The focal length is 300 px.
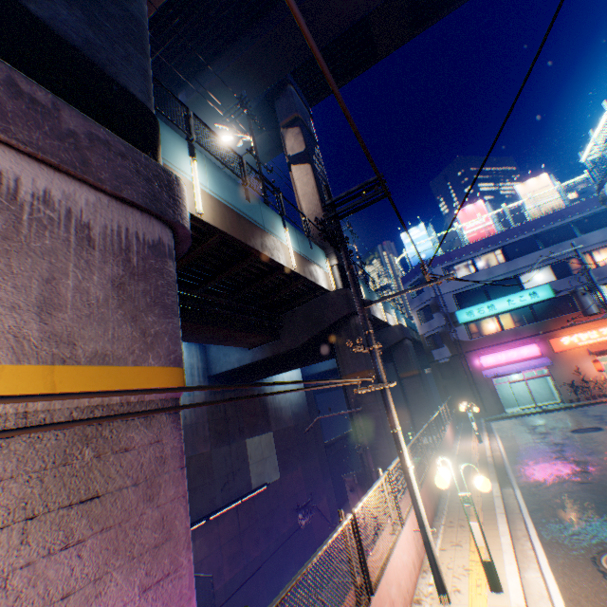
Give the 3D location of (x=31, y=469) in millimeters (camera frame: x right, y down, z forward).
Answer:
(-2782, 1704, 3107)

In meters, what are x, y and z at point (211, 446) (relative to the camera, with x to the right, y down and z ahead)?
(-5.11, 7.89, 16.78)

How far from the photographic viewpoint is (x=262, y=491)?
1898cm

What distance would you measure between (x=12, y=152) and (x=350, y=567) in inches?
304

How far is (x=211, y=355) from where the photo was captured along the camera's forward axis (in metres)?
18.6

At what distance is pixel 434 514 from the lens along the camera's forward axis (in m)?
9.63

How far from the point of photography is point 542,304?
88.6ft

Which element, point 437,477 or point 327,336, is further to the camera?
point 327,336

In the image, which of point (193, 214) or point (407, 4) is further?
point (407, 4)

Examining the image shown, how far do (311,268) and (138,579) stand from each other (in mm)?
12009

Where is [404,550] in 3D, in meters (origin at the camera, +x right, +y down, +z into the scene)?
(2.18, 5.34, 6.56)

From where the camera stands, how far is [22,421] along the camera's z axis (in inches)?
125

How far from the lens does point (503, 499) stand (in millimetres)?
10180

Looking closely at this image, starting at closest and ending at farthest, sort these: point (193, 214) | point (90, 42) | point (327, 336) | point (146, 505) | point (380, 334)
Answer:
1. point (146, 505)
2. point (90, 42)
3. point (193, 214)
4. point (327, 336)
5. point (380, 334)

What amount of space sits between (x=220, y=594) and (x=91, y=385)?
54.7ft

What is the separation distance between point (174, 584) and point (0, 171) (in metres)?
5.63

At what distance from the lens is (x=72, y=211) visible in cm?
434

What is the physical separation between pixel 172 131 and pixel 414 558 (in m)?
12.3

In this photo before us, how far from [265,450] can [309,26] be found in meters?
26.2

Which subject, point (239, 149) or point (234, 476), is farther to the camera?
point (239, 149)

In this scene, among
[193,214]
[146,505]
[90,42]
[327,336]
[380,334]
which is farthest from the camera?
[380,334]

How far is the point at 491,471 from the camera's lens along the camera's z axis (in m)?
12.5

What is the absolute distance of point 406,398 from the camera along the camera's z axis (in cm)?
2691
